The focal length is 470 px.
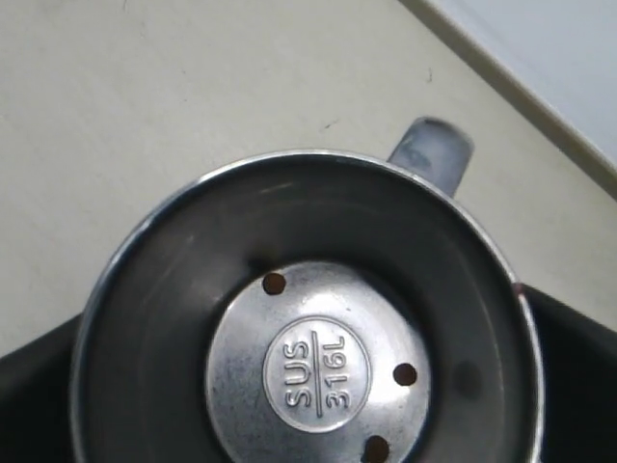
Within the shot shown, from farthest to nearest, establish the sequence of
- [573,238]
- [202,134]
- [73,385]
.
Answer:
[202,134] > [573,238] > [73,385]

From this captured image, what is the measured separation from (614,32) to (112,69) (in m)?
0.222

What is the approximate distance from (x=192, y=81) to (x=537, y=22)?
6.09 inches

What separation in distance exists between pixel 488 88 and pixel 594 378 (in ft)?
0.491

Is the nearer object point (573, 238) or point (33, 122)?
point (573, 238)

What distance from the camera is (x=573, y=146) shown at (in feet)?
0.620

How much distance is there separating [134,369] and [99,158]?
0.121 meters

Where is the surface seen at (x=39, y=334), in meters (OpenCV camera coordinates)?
(-0.097, 0.044, 0.173)

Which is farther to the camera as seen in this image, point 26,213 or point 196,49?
point 196,49

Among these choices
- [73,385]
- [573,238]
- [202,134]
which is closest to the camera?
[73,385]

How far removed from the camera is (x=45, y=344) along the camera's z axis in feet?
0.281

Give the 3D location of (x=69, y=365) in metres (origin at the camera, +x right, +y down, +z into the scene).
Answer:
(-0.042, 0.027, 0.085)

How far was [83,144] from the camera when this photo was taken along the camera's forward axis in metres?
0.201

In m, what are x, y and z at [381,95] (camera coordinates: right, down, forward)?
(0.032, -0.050, 0.205)

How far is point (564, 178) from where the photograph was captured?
0.188 metres

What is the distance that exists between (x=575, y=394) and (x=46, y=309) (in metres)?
0.169

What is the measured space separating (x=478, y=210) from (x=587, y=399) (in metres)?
0.106

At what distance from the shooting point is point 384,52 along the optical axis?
21.4cm

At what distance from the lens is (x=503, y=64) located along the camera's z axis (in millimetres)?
202

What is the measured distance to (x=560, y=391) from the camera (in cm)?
9.4

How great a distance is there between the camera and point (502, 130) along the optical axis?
0.197 metres

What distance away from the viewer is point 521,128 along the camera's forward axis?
0.647 feet

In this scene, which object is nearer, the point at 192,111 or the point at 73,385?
the point at 73,385
